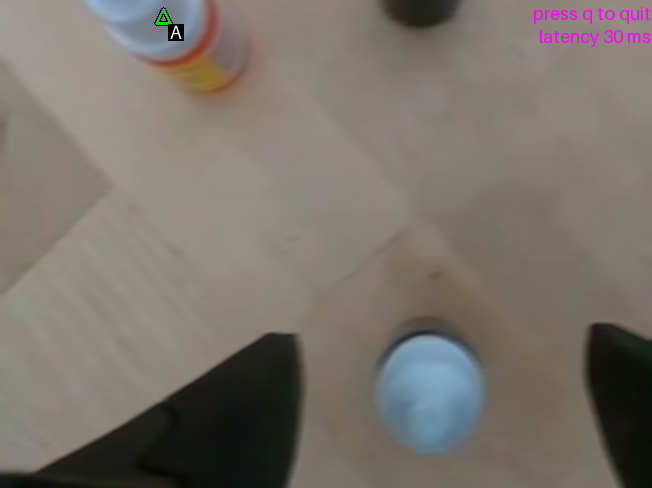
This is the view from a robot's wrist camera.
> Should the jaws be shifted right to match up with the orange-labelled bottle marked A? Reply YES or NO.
NO
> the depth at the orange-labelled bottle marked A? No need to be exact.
About 10 cm.
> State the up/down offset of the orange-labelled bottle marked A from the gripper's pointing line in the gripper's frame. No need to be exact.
Moving 5 cm up aligns it.
